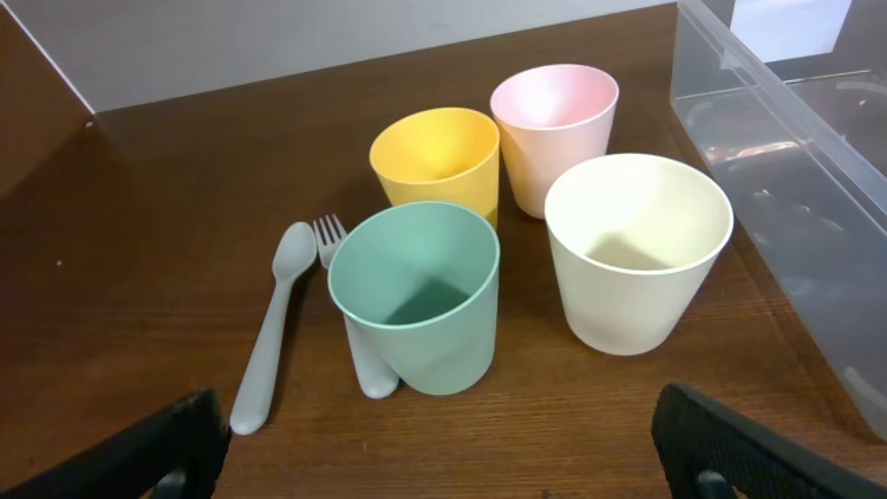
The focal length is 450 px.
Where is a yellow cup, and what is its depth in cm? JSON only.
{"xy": [435, 150], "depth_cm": 29.9}
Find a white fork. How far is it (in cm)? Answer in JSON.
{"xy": [377, 376], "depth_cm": 25.2}
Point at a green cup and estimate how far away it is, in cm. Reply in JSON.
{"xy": [413, 268], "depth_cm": 25.0}
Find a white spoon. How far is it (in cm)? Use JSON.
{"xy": [297, 250], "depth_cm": 33.2}
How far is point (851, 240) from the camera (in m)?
0.192
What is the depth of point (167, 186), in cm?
45.5
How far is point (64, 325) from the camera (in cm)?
34.0
